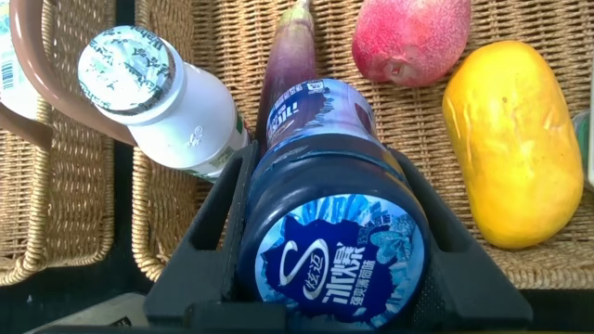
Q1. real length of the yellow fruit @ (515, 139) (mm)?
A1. Around 115 millimeters.

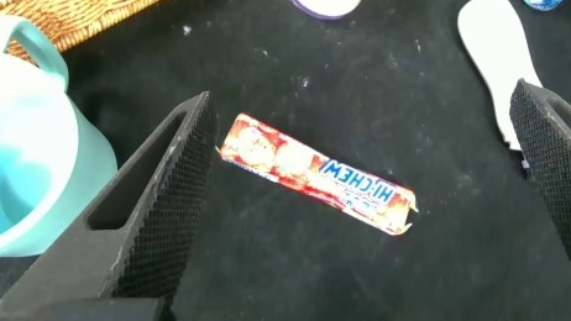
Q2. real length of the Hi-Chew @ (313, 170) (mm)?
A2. Around 126 millimeters.

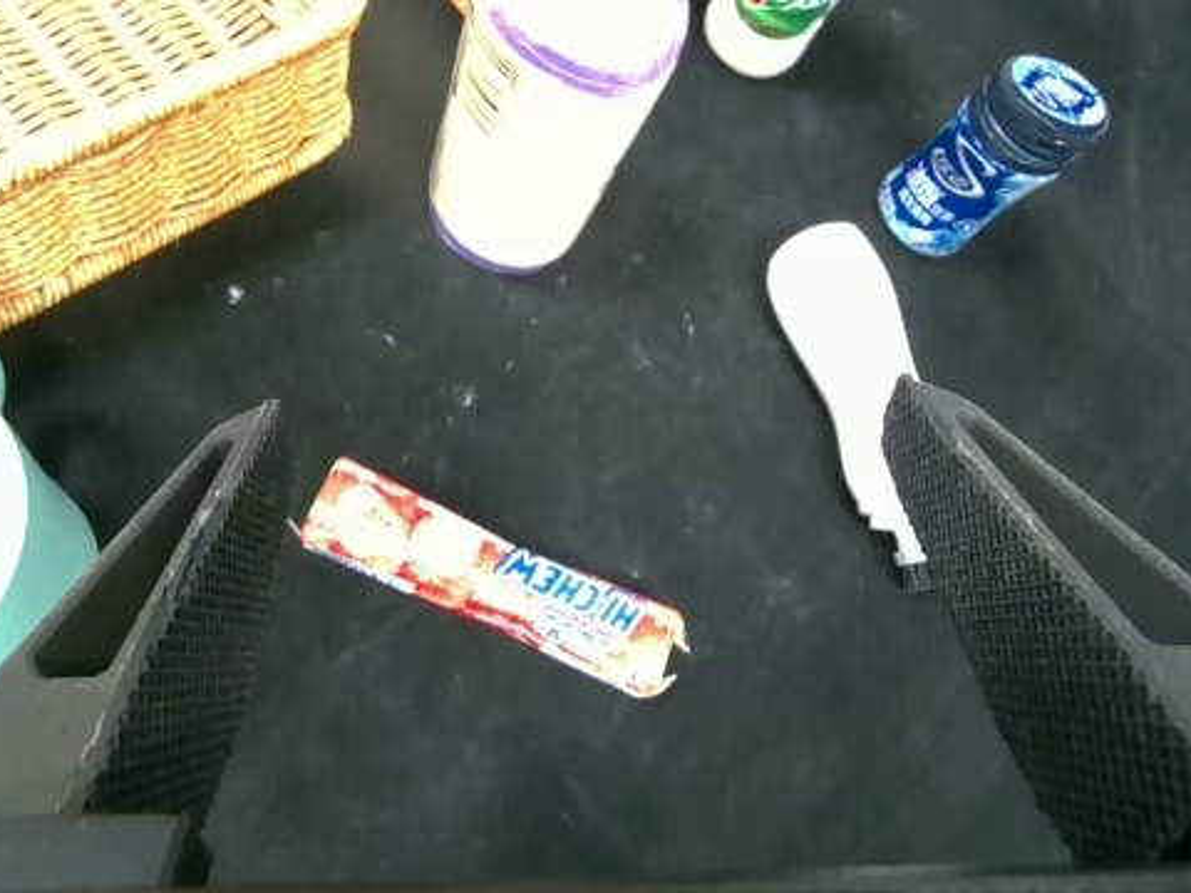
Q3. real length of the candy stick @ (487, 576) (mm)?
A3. Around 124 millimeters.

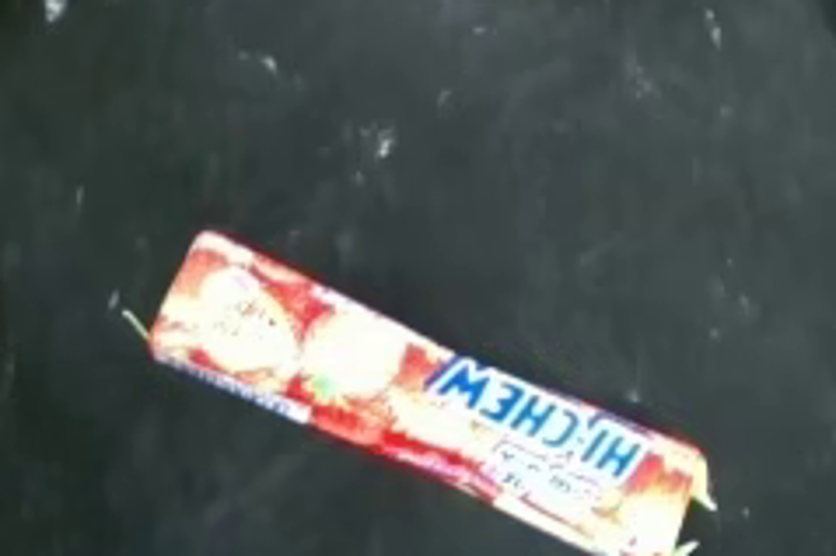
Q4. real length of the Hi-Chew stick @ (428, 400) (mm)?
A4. Around 125 millimeters.

